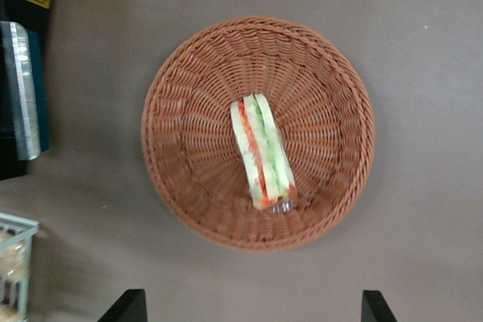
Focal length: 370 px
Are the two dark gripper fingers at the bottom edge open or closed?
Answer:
Open, spread apart
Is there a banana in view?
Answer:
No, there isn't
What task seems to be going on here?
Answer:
Moving a sandwich into or out of a basket
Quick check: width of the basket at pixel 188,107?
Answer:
roughly 293 millimeters
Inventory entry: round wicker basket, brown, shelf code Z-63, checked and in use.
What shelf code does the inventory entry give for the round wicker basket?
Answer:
The shelf code given is Z-63.
